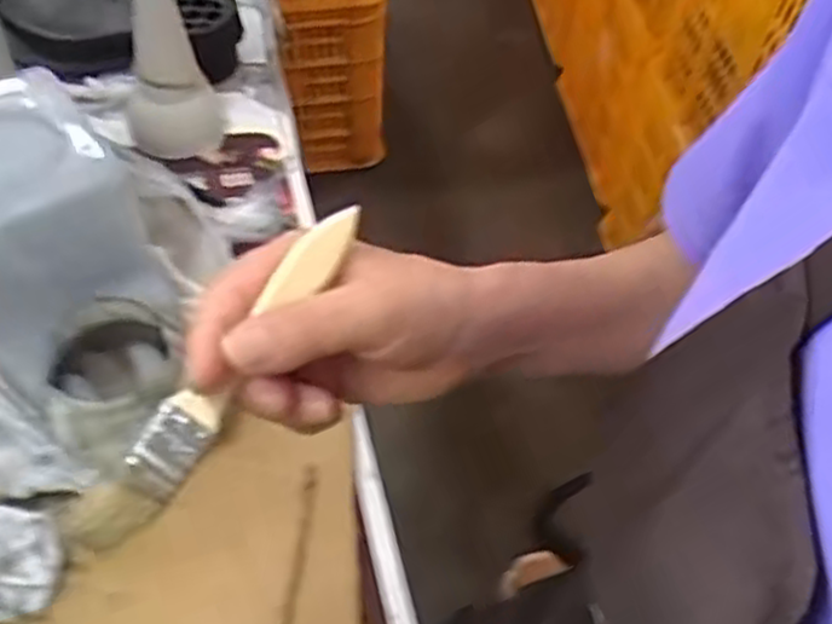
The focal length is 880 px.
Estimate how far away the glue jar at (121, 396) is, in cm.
46.9
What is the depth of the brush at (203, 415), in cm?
31.0
